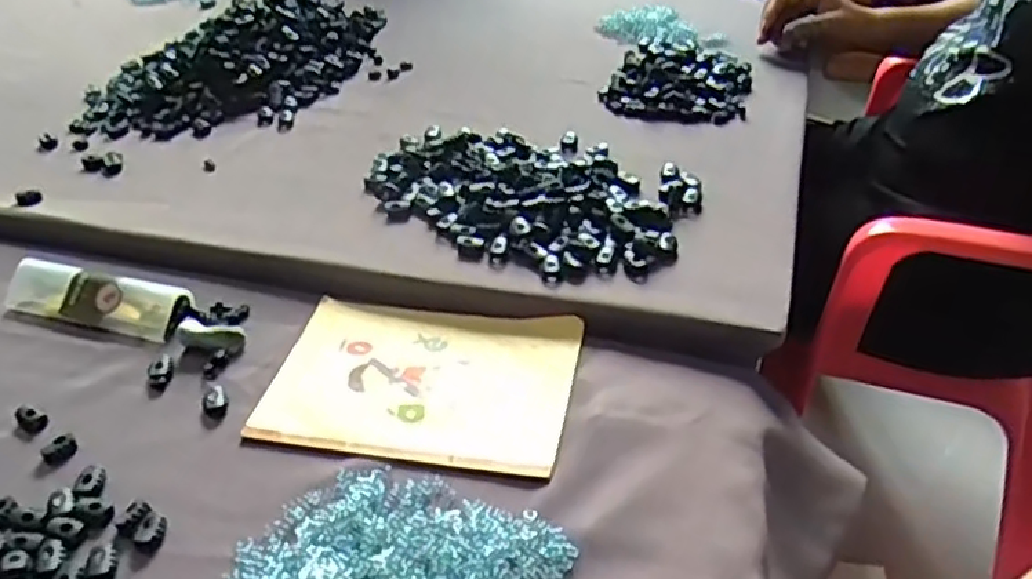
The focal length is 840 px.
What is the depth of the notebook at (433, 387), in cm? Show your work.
Opposite edges: (280, 366), (569, 403)
Actual span ≈ 20.4 cm
Apparent span = √((569 − 280)² + (403 − 366)²) = 291 px
Distance = focal length × actual span ÷ apparent span = 840 × 20.4 ÷ 291 = 58.9 cm
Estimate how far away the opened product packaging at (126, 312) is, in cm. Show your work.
Opposite edges: (9, 284), (244, 331)
Actual span ≈ 18.6 cm
Apparent span = √((244 − 9)² + (331 − 284)²) = 240 px
Distance = focal length × actual span ÷ apparent span = 840 × 18.6 ÷ 240 = 65.1 cm
